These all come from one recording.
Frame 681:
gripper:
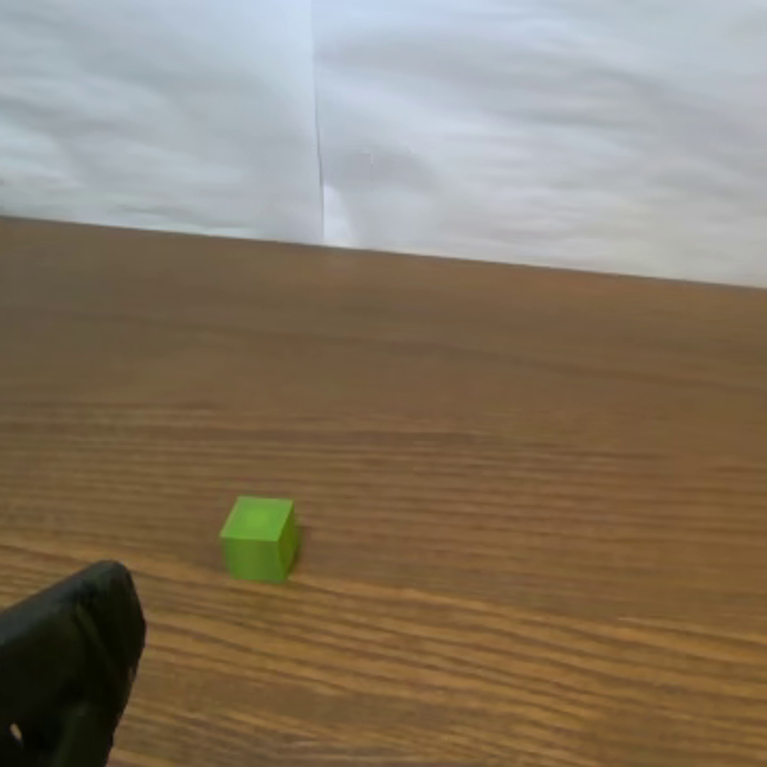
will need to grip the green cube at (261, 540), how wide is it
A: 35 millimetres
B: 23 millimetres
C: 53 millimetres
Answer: A
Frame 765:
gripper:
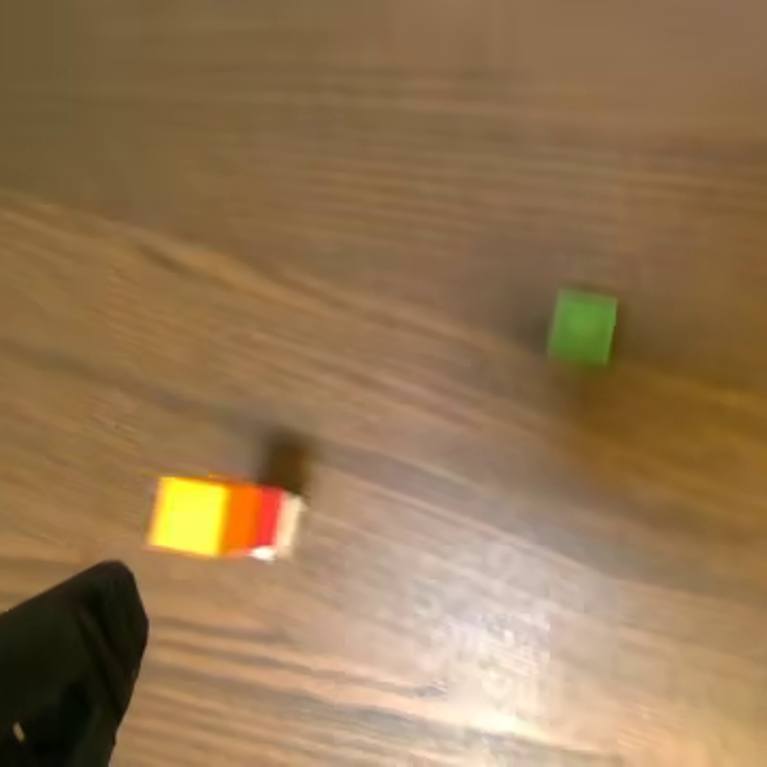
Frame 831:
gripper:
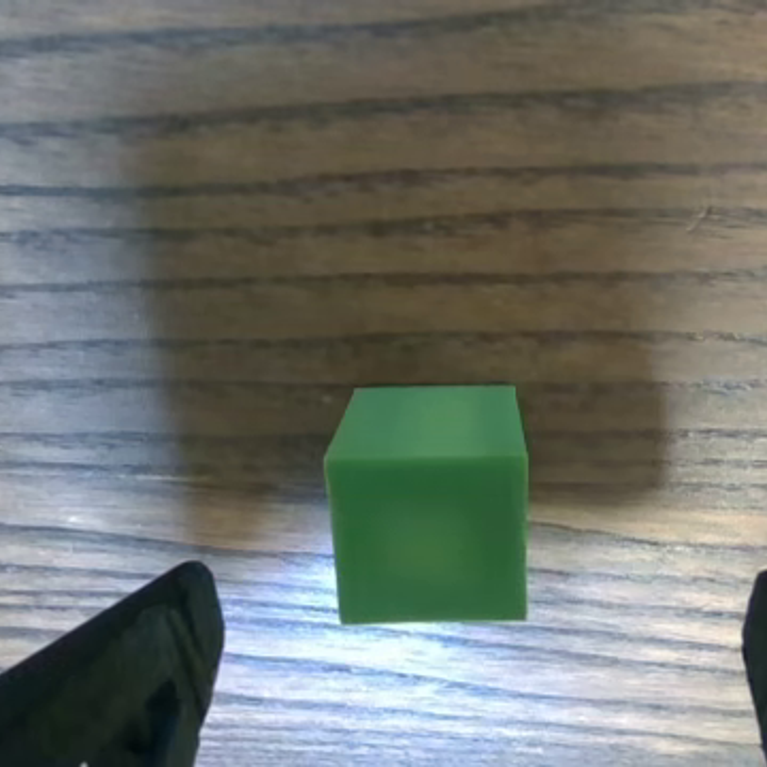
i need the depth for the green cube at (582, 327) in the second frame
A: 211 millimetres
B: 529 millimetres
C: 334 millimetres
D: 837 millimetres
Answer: C
